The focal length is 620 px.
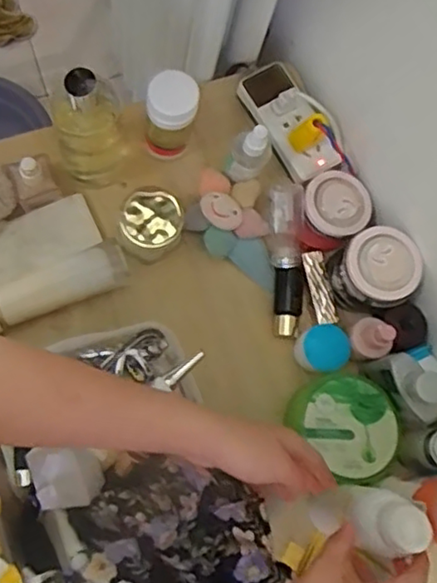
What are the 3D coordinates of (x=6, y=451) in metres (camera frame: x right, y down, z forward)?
(-0.203, 0.148, 0.592)

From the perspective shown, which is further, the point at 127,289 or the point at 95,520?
the point at 127,289

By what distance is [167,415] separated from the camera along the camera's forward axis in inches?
17.66

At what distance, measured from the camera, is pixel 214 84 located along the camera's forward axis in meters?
0.73

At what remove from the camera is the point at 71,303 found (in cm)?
65.2

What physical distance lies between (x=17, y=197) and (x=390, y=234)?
0.38 m

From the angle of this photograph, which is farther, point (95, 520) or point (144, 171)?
point (144, 171)

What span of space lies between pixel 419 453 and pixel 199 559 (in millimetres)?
234

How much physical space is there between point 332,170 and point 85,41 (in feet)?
3.69

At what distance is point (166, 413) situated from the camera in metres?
0.45

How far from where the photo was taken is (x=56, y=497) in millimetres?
536

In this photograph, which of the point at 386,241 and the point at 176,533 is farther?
the point at 386,241

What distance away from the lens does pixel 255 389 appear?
2.239 ft

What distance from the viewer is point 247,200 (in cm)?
68.2

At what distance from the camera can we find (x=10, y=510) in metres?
0.60

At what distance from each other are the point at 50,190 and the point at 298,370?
0.32 m

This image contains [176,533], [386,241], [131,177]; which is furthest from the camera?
[131,177]

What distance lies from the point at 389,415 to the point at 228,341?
6.67 inches

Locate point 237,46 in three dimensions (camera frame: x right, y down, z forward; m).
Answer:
(0.021, -0.295, 0.727)

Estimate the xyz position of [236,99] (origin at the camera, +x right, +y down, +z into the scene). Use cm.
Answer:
(2.0, -23.2, 73.1)

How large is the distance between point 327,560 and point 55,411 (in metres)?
0.22

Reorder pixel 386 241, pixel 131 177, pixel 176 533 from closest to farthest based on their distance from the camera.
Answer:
pixel 176 533, pixel 386 241, pixel 131 177

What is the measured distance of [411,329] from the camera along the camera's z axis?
0.67m
